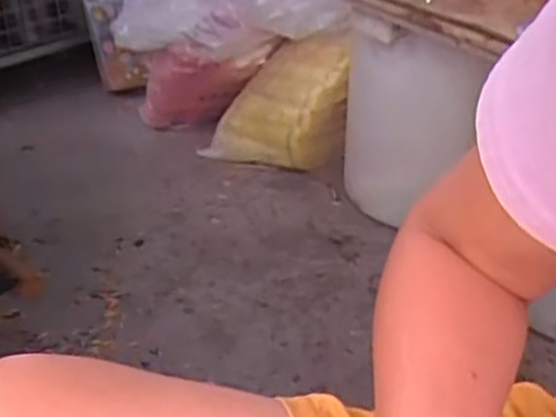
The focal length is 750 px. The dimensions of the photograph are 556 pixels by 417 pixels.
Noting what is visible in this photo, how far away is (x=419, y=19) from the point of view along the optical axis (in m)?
1.122

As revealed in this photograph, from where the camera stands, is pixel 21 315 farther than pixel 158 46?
No

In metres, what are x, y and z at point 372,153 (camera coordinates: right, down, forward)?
(0.172, -0.100, 1.375)

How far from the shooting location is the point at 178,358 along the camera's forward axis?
1163mm

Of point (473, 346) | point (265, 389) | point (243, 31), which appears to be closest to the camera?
point (473, 346)

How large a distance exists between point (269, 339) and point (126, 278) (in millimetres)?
273

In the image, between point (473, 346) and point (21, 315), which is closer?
point (473, 346)

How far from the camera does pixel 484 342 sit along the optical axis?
1.127ft

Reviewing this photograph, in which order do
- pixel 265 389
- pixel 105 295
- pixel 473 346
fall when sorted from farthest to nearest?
pixel 105 295
pixel 265 389
pixel 473 346

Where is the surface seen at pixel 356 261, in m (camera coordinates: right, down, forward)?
(0.144, 0.097, 1.387)

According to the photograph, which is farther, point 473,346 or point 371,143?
point 371,143

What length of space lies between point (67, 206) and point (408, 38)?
71.2cm

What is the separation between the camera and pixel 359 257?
54.95 inches

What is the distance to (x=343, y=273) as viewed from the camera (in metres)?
1.352

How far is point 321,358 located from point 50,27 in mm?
998

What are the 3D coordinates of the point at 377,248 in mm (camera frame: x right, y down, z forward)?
(187, 75, 1419)

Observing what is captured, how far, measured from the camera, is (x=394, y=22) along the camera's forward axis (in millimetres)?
1173

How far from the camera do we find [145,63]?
65.80 inches

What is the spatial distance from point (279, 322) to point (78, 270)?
363mm

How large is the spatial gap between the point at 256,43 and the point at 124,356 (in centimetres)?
67.2

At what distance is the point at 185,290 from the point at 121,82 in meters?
0.627

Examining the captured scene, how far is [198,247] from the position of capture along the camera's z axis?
139.2cm

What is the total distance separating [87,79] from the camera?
5.688 ft
